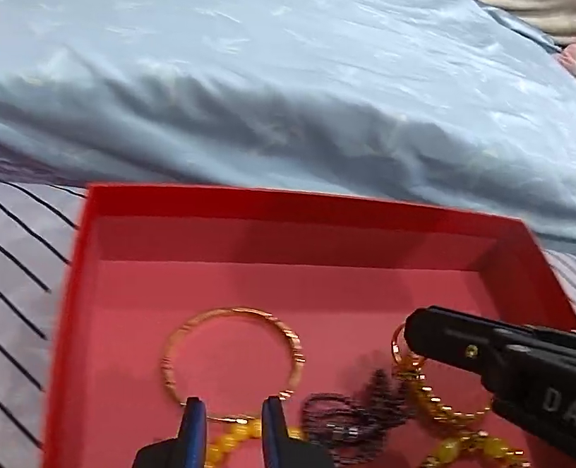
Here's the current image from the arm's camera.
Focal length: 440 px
- Taking depth into account, what's the distance between the spot at pixel 410,166 and the spot at pixel 397,253? No need to be exact.
- The straight-line distance between the spot at pixel 410,166 and the spot at pixel 397,253 is 140 mm.
- Tell me the distance between the camera and the spot at pixel 100,100. No need to be exact.
- From the lens, the spot at pixel 100,100 is about 281 mm away.
- I'm checking: the spot at pixel 19,34 further than 200 mm from the camera? (yes/no)
- yes
- Camera-to-spot at pixel 418,339 range? No need to be exact.
- The distance between the lens and the spot at pixel 418,339 is 166 mm.
- How far away from the viewer does the spot at pixel 410,166 sit? No need to be exact.
- The range from the camera to the spot at pixel 410,166 is 354 mm.
- Can you estimate how far the spot at pixel 418,339 is from the spot at pixel 19,34? No need to be exact.
- Measured point to point, the spot at pixel 19,34 and the spot at pixel 418,339 are 381 mm apart.
- Could you estimate how far the spot at pixel 486,197 is from the camera? No need to be exact.
- From the lens, the spot at pixel 486,197 is about 378 mm away.
- How far does the camera sit from the spot at pixel 397,253? No need to be exact.
- From the lens, the spot at pixel 397,253 is about 240 mm away.
